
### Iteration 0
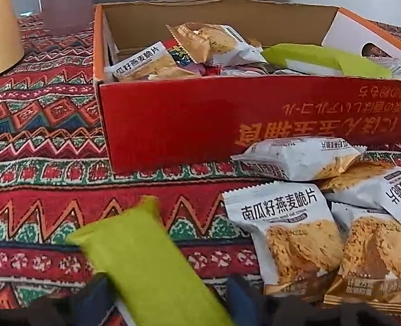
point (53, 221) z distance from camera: 19 cm
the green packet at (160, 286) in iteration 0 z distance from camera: 13 cm

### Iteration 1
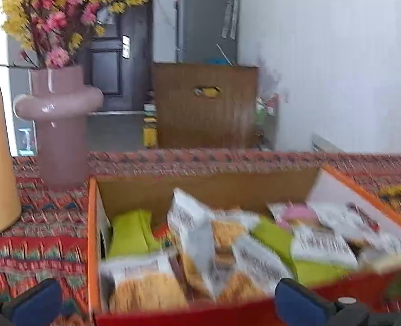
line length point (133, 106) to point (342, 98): 376 cm
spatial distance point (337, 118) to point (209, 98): 63 cm
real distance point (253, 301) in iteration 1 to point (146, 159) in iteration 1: 50 cm
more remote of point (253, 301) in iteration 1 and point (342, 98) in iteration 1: point (342, 98) in iteration 1
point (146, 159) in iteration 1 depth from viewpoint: 67 cm
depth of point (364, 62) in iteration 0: 26 cm
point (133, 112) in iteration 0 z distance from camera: 19 cm
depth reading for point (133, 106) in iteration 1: 476 cm
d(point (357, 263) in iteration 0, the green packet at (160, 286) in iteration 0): 9 cm
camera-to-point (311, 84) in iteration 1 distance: 169 cm
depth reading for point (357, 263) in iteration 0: 14 cm
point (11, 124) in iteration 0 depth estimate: 28 cm
